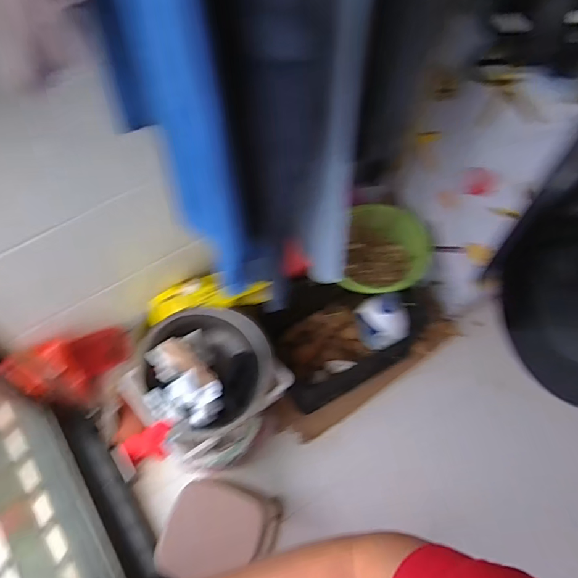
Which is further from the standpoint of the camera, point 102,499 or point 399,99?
point 102,499

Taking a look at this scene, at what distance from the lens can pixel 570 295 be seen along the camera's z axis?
3.545ft

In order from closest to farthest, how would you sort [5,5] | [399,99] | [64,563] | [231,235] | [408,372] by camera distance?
[5,5]
[231,235]
[399,99]
[64,563]
[408,372]

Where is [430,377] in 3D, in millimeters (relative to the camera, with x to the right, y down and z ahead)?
(500, 322, 1478)

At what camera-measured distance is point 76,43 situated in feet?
2.691

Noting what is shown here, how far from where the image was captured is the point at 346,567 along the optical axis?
311 mm

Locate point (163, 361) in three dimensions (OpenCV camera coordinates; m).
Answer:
(-0.312, 0.186, 1.025)

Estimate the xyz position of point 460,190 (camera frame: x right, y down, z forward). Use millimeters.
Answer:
(443, -242, 1166)

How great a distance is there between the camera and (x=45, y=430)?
46.51 inches

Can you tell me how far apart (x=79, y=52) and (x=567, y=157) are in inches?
38.35

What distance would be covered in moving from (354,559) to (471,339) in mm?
1215

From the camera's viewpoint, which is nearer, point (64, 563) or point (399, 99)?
point (399, 99)

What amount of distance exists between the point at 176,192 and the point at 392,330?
29.31 inches

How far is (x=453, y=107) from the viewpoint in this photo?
1069 millimetres

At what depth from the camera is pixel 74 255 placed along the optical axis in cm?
126.3

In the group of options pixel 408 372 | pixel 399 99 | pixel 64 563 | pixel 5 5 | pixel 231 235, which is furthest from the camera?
pixel 408 372

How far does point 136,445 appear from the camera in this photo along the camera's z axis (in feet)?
4.062

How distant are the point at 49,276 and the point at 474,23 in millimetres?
1208

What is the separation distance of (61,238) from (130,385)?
50.5 centimetres

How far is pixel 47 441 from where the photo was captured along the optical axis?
3.837ft

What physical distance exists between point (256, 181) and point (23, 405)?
40.47 inches

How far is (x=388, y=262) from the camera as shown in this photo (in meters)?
1.344
